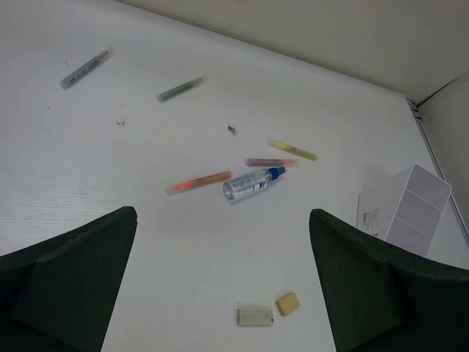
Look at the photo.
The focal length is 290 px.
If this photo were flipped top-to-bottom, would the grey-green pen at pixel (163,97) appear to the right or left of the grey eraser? left
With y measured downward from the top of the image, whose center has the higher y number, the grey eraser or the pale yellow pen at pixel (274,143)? the grey eraser
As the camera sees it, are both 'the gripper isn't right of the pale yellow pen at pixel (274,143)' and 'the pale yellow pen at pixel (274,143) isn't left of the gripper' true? yes
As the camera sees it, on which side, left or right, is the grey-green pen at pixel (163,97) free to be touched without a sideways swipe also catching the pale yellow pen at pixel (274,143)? left
